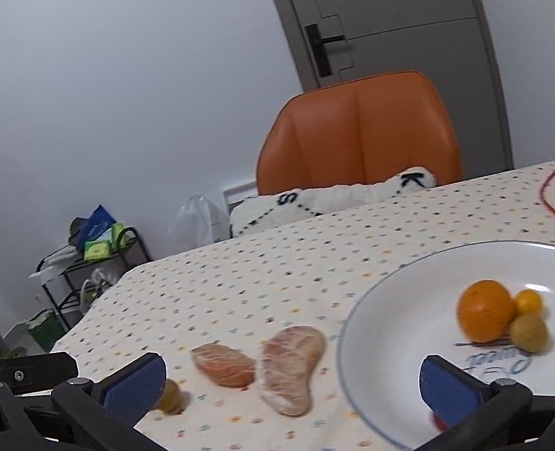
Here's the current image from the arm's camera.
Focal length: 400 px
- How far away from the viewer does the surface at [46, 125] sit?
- 1.807 m
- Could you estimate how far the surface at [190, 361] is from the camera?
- 0.348 m
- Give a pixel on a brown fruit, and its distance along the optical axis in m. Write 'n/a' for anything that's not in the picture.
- [529, 331], 0.210 m
